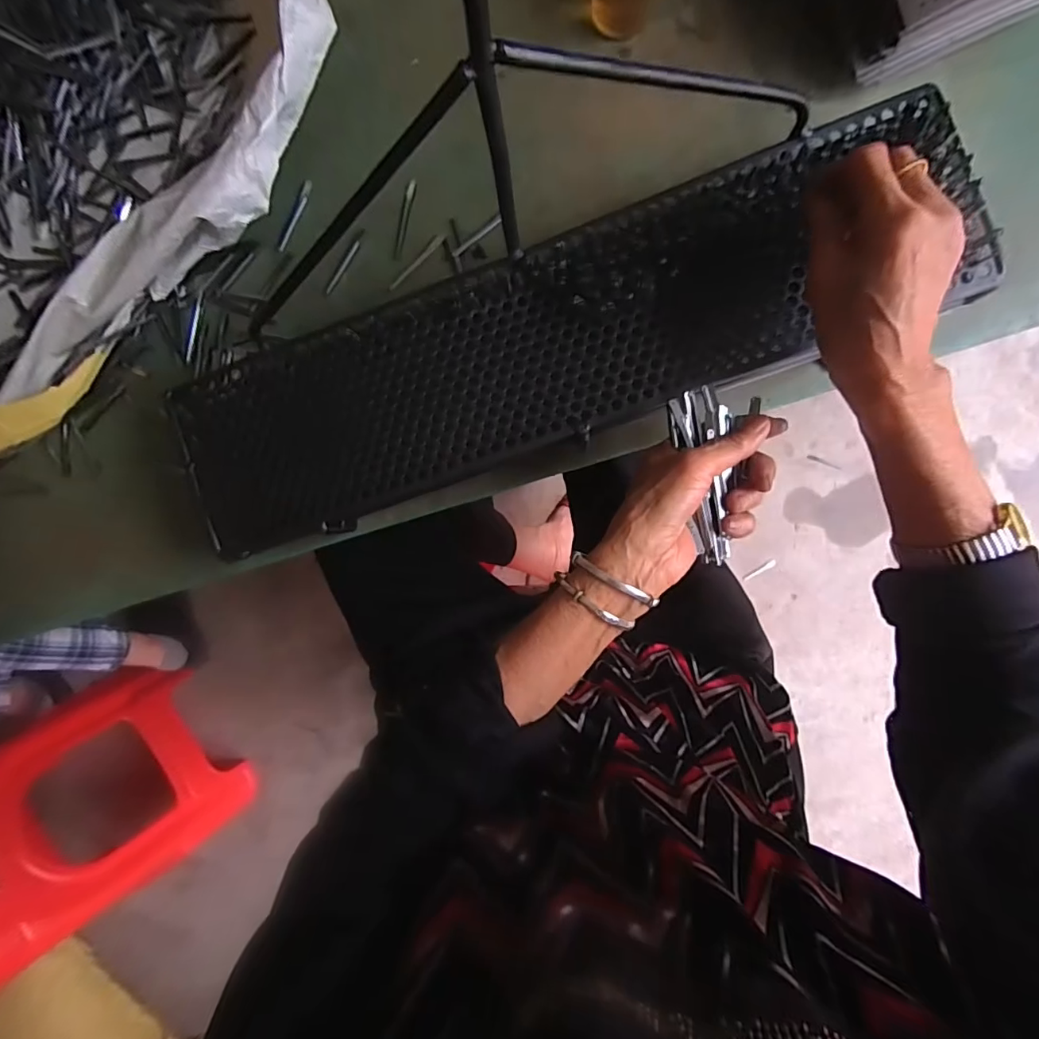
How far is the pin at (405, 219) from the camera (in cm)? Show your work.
Opposite edges: (413, 179), (395, 260)
Real size ≈ 7.4 cm
Size in the image = sqrt((413 - 395)^2 + (260 - 179)^2) = 83 px
Focal length ≈ 490 px
Distance = focal length * real size / size in the image = 490 * 7.4 / 83 = 43.7 cm
